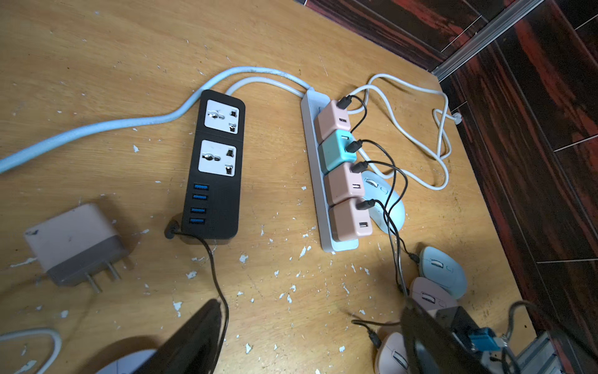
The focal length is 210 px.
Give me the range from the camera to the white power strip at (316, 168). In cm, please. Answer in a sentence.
From the viewpoint of this photo, the white power strip at (316, 168) is 28.8 centimetres away.
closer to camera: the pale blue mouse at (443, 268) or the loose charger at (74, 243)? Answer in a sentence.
Of the loose charger at (74, 243) and the pale blue mouse at (443, 268), the one nearer the lens is the loose charger.
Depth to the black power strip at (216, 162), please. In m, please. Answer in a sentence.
The black power strip at (216, 162) appears at a camera distance of 0.215 metres.
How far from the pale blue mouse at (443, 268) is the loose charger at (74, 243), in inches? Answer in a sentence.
The actual distance between the loose charger at (74, 243) and the pale blue mouse at (443, 268) is close to 17.3 inches.
